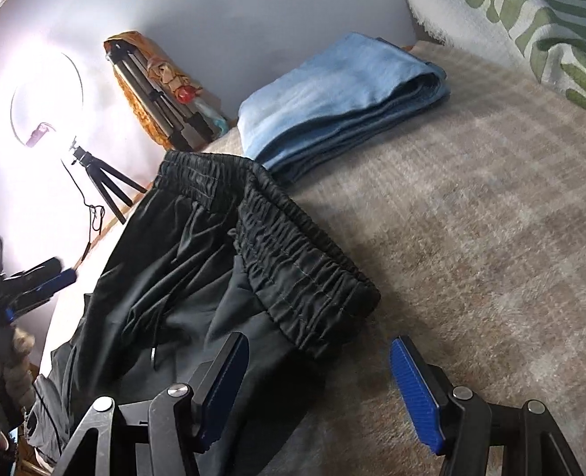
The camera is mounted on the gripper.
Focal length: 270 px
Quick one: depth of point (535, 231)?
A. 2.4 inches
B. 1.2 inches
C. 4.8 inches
C
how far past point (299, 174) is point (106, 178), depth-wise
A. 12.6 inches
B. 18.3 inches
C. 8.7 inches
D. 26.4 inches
C
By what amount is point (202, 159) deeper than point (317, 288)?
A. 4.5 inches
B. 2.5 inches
A
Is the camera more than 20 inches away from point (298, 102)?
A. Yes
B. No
B
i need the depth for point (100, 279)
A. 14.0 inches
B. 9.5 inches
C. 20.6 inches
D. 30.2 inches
B
